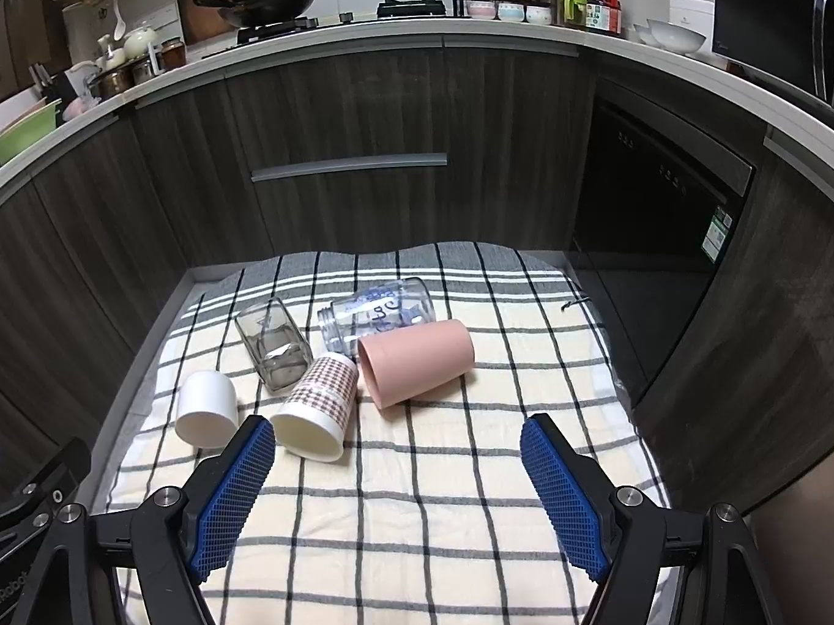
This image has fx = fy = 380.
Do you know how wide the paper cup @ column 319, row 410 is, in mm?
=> 61
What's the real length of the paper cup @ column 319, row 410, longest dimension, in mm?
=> 104
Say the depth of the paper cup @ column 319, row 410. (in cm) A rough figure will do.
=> 32
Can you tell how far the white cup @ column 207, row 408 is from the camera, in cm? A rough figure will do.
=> 32
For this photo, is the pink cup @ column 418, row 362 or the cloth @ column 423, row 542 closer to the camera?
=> cloth
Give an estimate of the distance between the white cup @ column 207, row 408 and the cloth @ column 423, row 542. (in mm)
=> 234
